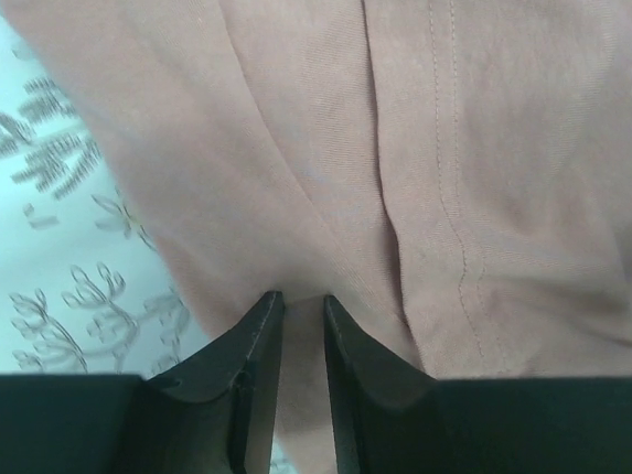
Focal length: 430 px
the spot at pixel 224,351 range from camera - 9 centimeters
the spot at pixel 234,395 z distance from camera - 7 centimeters
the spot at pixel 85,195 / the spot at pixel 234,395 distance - 11 centimeters
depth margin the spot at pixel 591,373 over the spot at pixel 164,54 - 3 centimeters
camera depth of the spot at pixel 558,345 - 16 centimeters
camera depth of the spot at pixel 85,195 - 14 centimeters
